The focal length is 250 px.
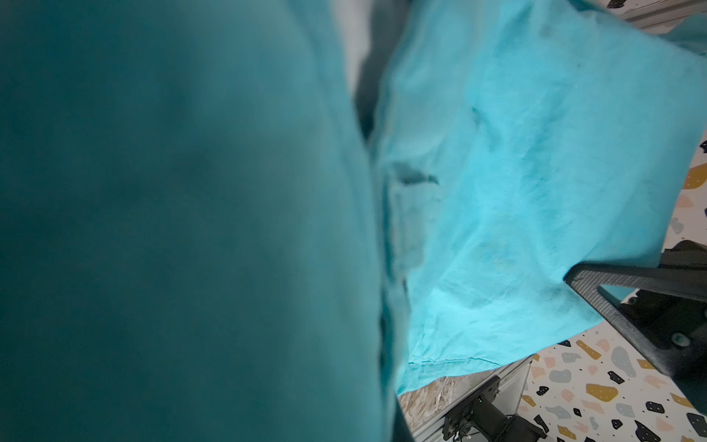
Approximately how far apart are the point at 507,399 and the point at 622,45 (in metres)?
0.873

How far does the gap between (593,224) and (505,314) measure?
69mm

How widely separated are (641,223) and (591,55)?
110 mm

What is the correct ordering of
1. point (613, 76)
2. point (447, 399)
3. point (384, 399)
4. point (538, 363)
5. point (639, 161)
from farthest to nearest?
point (538, 363) → point (447, 399) → point (639, 161) → point (613, 76) → point (384, 399)

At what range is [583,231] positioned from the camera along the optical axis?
139 mm

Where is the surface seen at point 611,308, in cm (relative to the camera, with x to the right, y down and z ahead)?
(16.0, 4.8, 15.1)

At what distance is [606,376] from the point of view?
1.965 feet

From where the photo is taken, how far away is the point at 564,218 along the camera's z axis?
0.433 ft

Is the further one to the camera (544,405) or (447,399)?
(544,405)

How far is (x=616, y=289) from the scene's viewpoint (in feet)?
0.485

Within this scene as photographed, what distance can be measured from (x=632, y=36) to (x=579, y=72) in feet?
0.092

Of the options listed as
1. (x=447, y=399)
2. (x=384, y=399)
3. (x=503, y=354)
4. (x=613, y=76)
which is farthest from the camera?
(x=447, y=399)

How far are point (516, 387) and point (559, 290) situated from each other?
0.771 m

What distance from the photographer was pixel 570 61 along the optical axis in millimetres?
88

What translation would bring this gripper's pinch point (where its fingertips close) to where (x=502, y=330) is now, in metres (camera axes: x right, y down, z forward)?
(0.104, 0.018, 0.074)

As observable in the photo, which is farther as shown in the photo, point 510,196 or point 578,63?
point 510,196

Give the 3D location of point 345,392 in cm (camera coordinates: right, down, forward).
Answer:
(-0.1, 4.2, 6.6)

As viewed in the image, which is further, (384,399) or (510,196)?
(510,196)

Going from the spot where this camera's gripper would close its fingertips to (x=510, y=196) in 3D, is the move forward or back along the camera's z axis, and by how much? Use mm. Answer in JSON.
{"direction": "forward", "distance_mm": 25}

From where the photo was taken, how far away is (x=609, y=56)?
96 mm

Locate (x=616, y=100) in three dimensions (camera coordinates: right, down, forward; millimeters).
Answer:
(115, -50, 106)

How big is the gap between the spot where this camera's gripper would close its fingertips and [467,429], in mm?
646

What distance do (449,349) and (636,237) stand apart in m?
0.126

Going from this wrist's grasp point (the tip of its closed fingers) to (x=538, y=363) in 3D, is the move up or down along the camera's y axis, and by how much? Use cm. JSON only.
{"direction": "down", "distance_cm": 32.3}

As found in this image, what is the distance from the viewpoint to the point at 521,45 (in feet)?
0.271

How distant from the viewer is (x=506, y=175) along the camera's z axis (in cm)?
11.2

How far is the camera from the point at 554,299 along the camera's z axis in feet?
0.530
